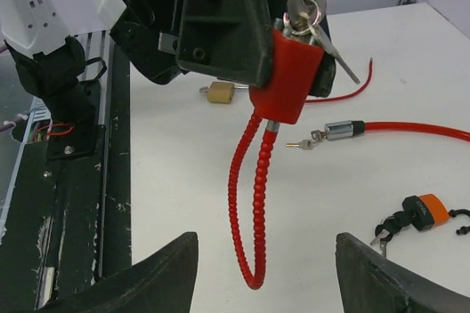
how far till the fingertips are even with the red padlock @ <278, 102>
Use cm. About 2.9 centimetres
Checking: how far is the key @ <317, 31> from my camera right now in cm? About 12.4 centimetres
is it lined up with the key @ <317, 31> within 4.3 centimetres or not Nope
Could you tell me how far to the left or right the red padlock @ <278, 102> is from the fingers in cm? 0.4 centimetres to the right
